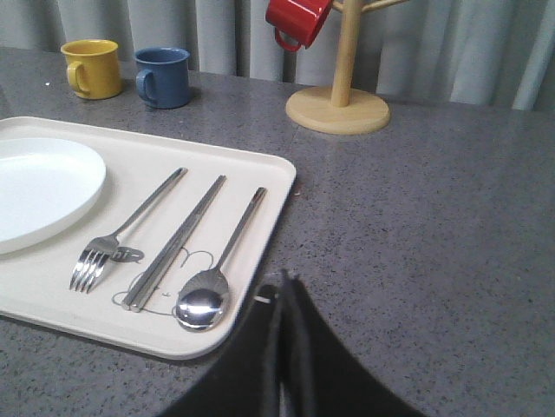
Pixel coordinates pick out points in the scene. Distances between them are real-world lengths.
Measured point to point, the point at column 421, row 16 and the point at column 226, row 317 are 52.7 cm apart.
The depth of the point at column 398, row 102 is 65.8 cm.
Comparing the point at column 321, row 305 with the point at column 319, row 219, the object at greater depth is the point at column 319, row 219.
The point at column 421, row 16 sits 61.9 cm from the camera.
